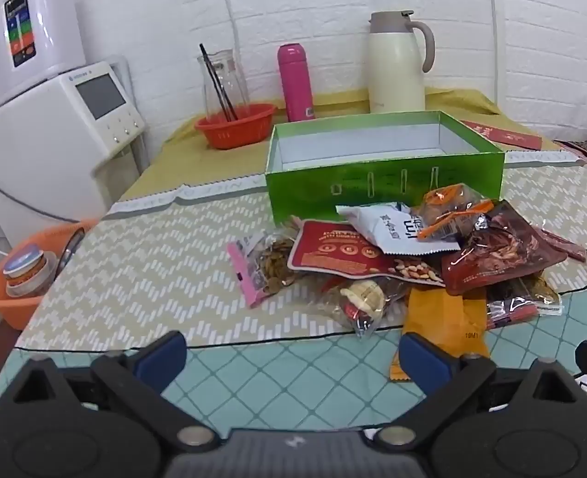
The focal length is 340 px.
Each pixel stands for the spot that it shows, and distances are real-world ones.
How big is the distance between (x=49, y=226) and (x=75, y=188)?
152 millimetres

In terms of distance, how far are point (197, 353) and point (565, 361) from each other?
0.941 feet

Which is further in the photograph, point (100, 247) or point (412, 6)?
point (412, 6)

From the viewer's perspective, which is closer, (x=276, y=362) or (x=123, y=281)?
(x=276, y=362)

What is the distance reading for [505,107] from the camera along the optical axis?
0.774 meters

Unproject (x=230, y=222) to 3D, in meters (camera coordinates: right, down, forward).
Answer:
(-0.078, -0.020, 0.421)

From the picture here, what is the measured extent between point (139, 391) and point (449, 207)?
0.862ft

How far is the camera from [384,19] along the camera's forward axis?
604 mm

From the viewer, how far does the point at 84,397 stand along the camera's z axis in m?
0.077

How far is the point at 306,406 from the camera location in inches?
7.98

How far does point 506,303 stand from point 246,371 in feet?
0.679

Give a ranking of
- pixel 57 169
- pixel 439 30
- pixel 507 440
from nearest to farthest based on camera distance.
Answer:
pixel 507 440
pixel 57 169
pixel 439 30

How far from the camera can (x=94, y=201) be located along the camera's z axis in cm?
67.6

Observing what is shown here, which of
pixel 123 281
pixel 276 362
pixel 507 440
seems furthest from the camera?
pixel 123 281

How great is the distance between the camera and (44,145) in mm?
588

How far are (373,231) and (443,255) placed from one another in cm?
6.7

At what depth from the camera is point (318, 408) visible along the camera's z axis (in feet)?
0.655

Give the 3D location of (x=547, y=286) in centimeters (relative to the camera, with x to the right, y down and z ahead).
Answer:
(21.8, 3.8, 23.4)

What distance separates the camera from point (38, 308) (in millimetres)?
327

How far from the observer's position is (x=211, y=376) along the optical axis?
233mm

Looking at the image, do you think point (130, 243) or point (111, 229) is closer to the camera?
point (130, 243)

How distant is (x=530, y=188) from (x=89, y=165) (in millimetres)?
805

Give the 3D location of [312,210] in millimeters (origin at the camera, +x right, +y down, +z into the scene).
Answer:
(21, -31, 376)
